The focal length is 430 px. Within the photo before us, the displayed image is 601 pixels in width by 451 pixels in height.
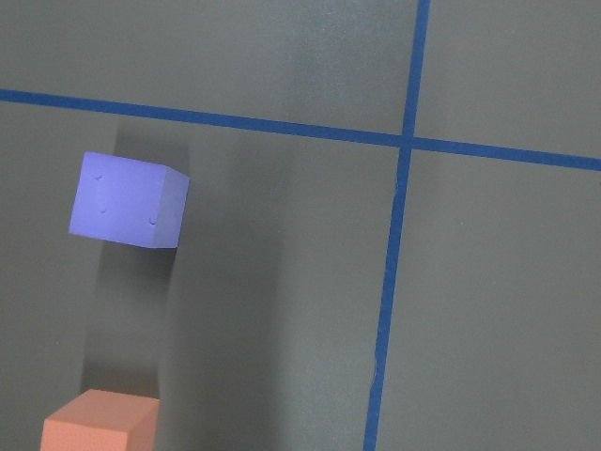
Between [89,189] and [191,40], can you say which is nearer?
[89,189]

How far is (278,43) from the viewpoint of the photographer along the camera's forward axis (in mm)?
377

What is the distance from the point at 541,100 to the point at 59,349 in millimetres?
464

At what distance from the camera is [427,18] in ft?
1.23

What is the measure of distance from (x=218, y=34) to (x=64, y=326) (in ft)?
0.94

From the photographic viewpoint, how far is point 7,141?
1.239ft

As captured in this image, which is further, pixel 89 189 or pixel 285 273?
pixel 285 273

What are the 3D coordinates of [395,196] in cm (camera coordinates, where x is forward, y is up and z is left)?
(37.0, 2.3, -8.1)

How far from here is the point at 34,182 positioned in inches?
14.79

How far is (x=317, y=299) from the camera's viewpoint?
36.7cm

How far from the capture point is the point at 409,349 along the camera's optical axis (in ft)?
1.19

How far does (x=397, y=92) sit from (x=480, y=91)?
0.07m

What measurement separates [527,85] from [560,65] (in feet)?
0.11

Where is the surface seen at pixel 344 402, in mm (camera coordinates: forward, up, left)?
(363, -150, -36)

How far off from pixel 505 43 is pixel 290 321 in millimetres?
302

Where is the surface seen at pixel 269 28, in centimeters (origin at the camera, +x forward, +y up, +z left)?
(37.8, 17.0, 2.8)

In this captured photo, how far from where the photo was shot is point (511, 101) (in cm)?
37.1

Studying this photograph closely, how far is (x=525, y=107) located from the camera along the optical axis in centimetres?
37.0

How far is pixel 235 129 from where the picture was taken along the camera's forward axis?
37.5 centimetres

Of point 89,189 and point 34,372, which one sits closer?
point 89,189

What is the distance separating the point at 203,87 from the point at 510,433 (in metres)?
0.39
